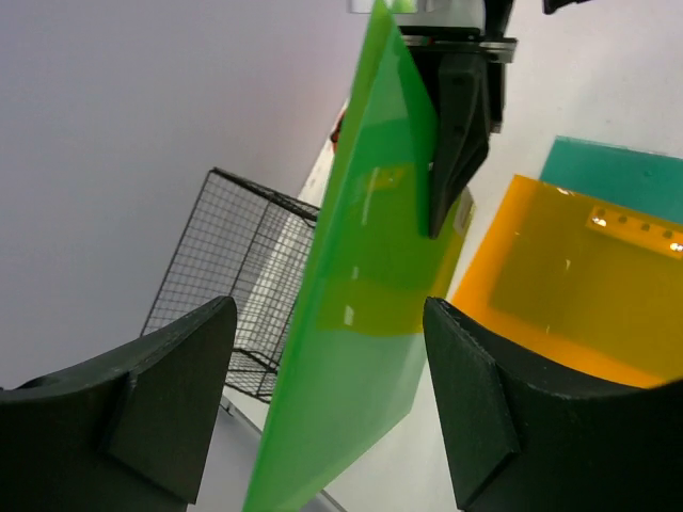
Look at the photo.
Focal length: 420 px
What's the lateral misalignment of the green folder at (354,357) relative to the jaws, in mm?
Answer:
Right: 12 mm
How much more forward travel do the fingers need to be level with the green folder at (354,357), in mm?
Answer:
~29 mm
